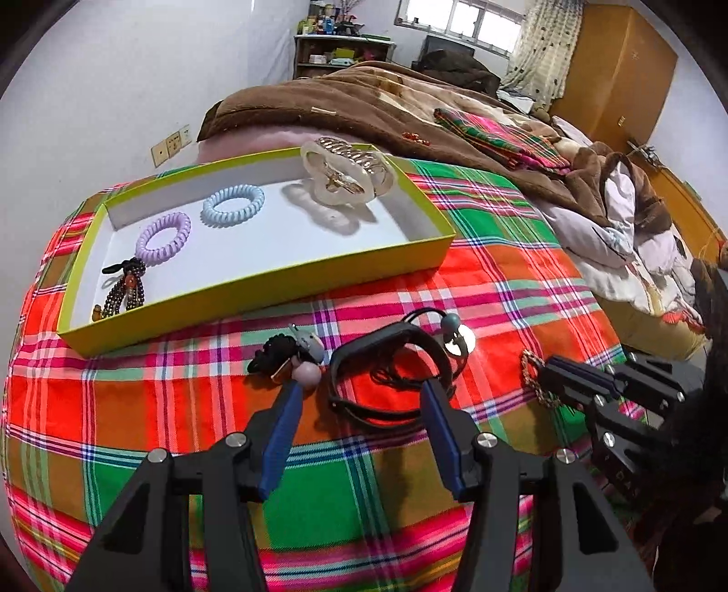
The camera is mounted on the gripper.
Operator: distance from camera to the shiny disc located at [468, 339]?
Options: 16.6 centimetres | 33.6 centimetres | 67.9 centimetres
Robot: 16.6 centimetres
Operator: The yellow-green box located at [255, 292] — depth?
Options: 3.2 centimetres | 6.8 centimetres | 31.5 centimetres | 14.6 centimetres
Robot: 14.6 centimetres
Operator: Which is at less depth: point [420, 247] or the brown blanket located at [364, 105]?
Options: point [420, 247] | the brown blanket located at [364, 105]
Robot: point [420, 247]
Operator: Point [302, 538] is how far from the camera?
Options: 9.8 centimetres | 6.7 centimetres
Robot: 9.8 centimetres
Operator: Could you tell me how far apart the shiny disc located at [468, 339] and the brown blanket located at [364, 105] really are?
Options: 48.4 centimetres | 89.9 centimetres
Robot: 48.4 centimetres
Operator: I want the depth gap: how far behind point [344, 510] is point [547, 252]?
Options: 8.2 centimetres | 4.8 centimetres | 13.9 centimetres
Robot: 13.9 centimetres
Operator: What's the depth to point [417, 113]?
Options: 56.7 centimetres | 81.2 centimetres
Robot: 56.7 centimetres
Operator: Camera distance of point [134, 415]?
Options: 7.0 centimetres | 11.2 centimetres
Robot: 11.2 centimetres
